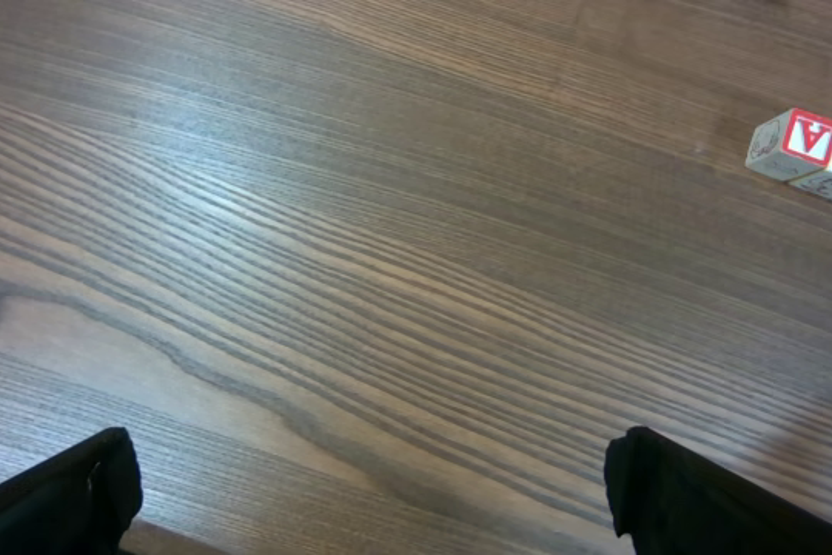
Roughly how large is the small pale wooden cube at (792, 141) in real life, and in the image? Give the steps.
Real size ~ 4.1 cm
Opposite edges: (781, 178), (803, 111)
Size in the image = sqrt((803 - 781)**2 + (178 - 111)**2) = 71 px
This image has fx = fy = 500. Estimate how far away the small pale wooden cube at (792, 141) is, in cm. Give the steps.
Depth = focal length * real size / size in the image = 500 * 4.1 / 71 = 28.9 cm
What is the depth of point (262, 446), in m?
0.31
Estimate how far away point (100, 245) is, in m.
0.33
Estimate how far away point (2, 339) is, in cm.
31.8
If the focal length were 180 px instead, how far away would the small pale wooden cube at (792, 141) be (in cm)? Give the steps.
Depth = focal length * real size / size in the image = 180 * 4.1 / 71 = 10.4 cm
